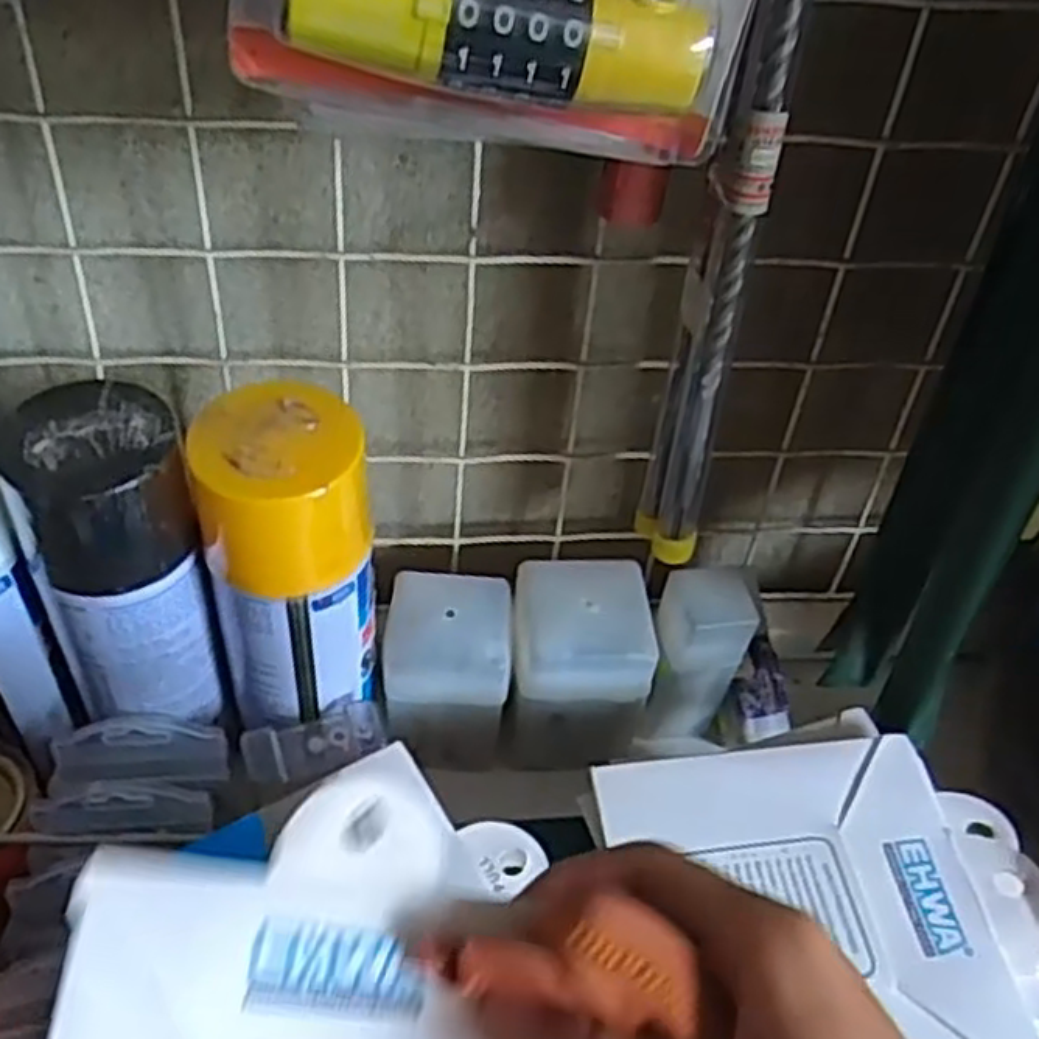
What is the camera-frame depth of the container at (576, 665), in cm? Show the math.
Opposite edges: (585, 560), (585, 767)
Real size across the line of sight ≈ 9.8 cm
Size in pixels = 767 - 560 = 207 px
Focal length ≈ 1050 px
Distance = focal length · real size / size in pixels = 1050 · 9.8 / 207 = 49.7 cm
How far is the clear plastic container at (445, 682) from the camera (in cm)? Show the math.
Opposite edges: (445, 574), (445, 766)
Real size across the line of sight ≈ 9.0 cm
Size in pixels = 766 - 574 = 192 px
Distance = focal length · real size / size in pixels = 1050 · 9.0 / 192 = 49.2 cm
